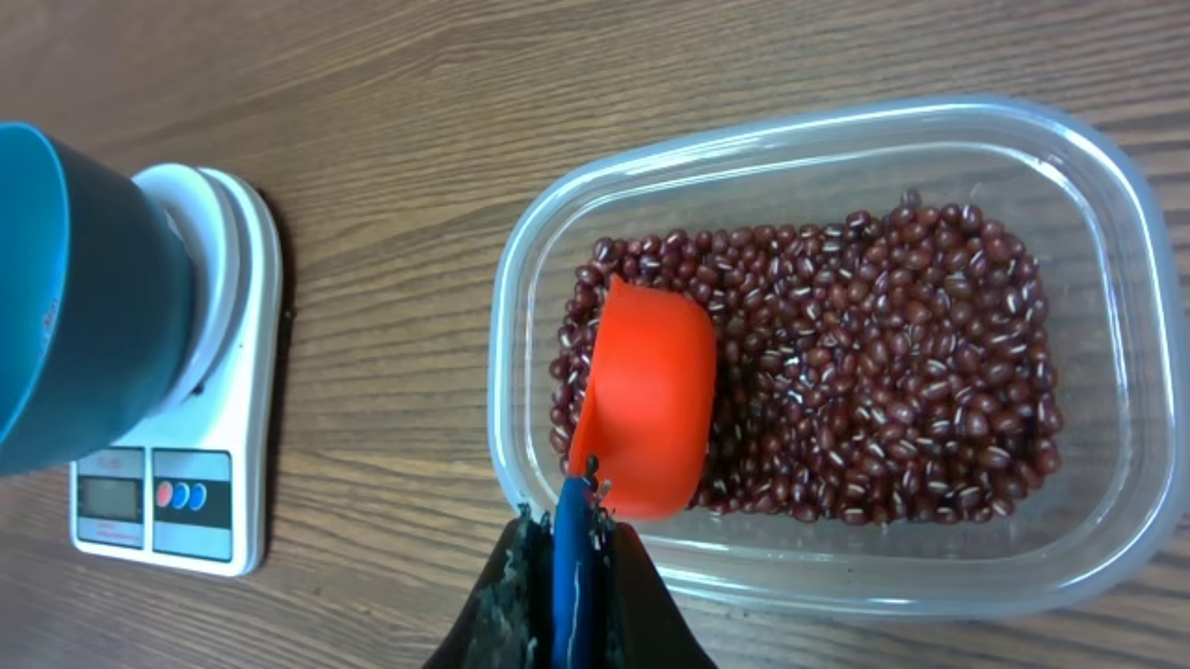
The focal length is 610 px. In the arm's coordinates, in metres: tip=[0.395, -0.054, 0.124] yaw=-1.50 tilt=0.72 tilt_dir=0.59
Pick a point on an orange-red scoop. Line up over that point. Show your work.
Orange-red scoop: pixel (646, 398)
Spot straight below the gripper: (722, 500)
Offset right in the picture ≈ -0.006 m
Offset up in the picture ≈ 0.027 m
Picture right, in the arm's axes = (cos(yaw), sin(yaw)) = (cos(-1.50), sin(-1.50)) = (0.071, -0.997)
Picture up, in the arm's axes = (-sin(yaw), cos(yaw)) = (0.997, 0.071)
Move = offset right × picture right + offset up × picture up = -0.006 × (0.071, -0.997) + 0.027 × (0.997, 0.071) = (0.026, 0.008) m
New position = tip + move = (0.395, -0.054) + (0.026, 0.008) = (0.421, -0.046) m
Length of the move = √(0.026² + 0.008²) = 0.027 m
Lined up to begin with (within 0.02 m)? 0.027 ≥ 0.02, so no
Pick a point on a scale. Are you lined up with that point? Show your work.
Scale: pixel (188, 446)
Spot straight below the gripper: (722, 500)
Offset right in the picture ≈ -0.279 m
Offset up in the picture ≈ 0.013 m
Picture right, in the arm's axes = (cos(yaw), sin(yaw)) = (cos(-1.50), sin(-1.50)) = (0.071, -0.997)
Picture up, in the arm's axes = (-sin(yaw), cos(yaw)) = (0.997, 0.071)
Move = offset right × picture right + offset up × picture up = -0.279 × (0.071, -0.997) + 0.013 × (0.997, 0.071) = (-0.007, 0.279) m
New position = tip + move = (0.395, -0.054) + (-0.007, 0.279) = (0.388, 0.225) m
Length of the move = √((-0.007)² + 0.279²) = 0.279 m
Lined up (within 0.02 m)? 0.279 ≥ 0.02, so no
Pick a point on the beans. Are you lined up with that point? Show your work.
Beans: pixel (874, 354)
Spot straight below the gripper: (722, 500)
Offset right in the picture ≈ 0.046 m
Offset up in the picture ≈ 0.044 m
Picture right, in the arm's axes = (cos(yaw), sin(yaw)) = (cos(-1.50), sin(-1.50)) = (0.071, -0.997)
Picture up, in the arm's axes = (-sin(yaw), cos(yaw)) = (0.997, 0.071)
Move = offset right × picture right + offset up × picture up = 0.046 × (0.071, -0.997) + 0.044 × (0.997, 0.071) = (0.047, -0.043) m
New position = tip + move = (0.395, -0.054) + (0.047, -0.043) = (0.442, -0.097) m
Length of the move = √(0.047² + (-0.043)²) = 0.064 m
Lined up (within 0.02 m)? 0.064 ≥ 0.02, so no
